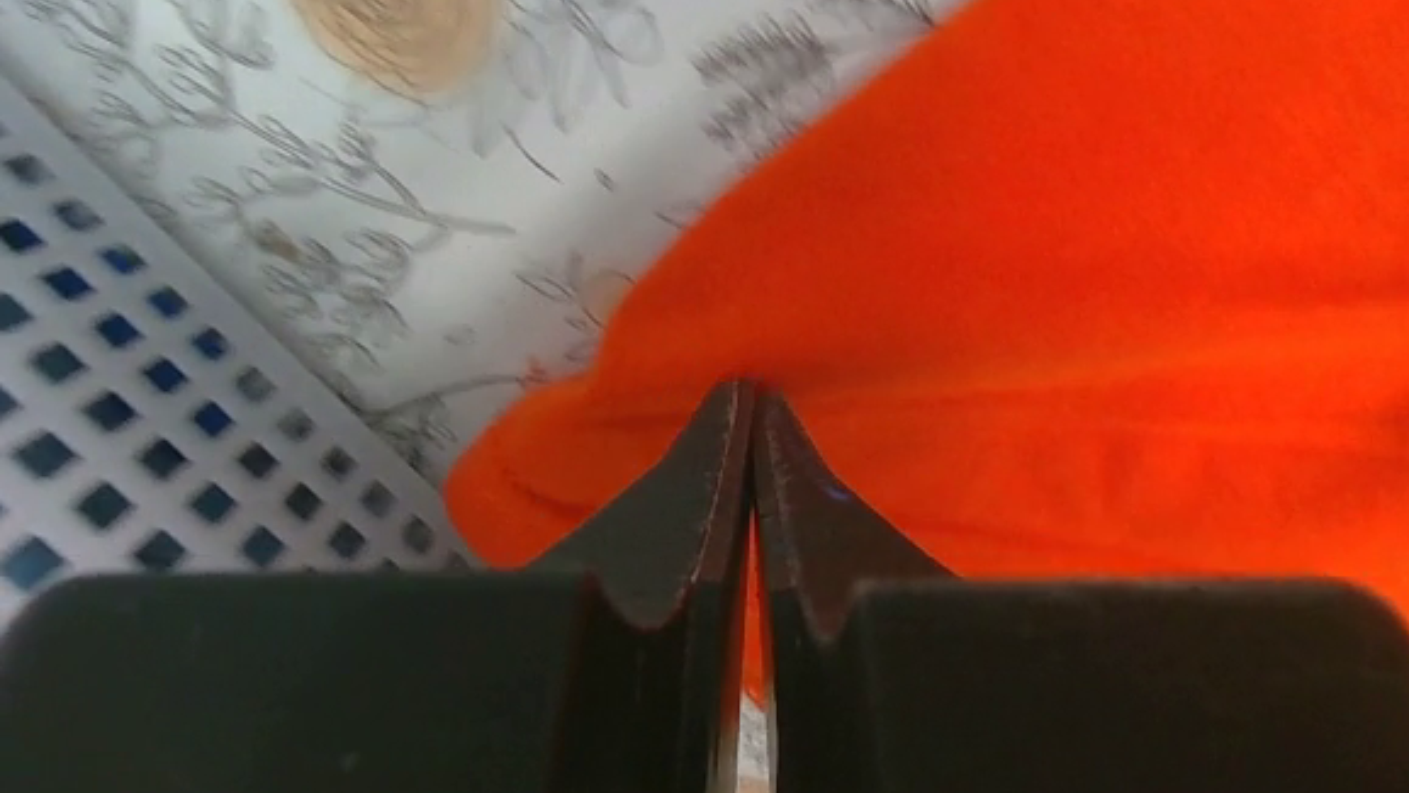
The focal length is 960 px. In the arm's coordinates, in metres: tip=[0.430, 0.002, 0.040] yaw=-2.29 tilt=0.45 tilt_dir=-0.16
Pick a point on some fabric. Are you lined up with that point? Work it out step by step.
Fabric: at (1164, 273)
Going straight down, the gripper lands at: (766, 374)
Offset right in the picture ≈ 0.058 m
Offset up in the picture ≈ 0.024 m
Picture right, in the arm's axes = (cos(yaw), sin(yaw)) = (cos(-2.29), sin(-2.29)) = (-0.659, -0.752)
Picture up, in the arm's axes = (-sin(yaw), cos(yaw)) = (0.752, -0.659)
Move = offset right × picture right + offset up × picture up = 0.058 × (-0.659, -0.752) + 0.024 × (0.752, -0.659) = (-0.020, -0.059) m
Goal = tip + move = (0.430, 0.002) + (-0.020, -0.059) = (0.410, -0.057) m
Length of the move = √((-0.020)² + (-0.059)²) = 0.062 m
Lined up (within 0.02 m)? 0.062 ≥ 0.02, so no
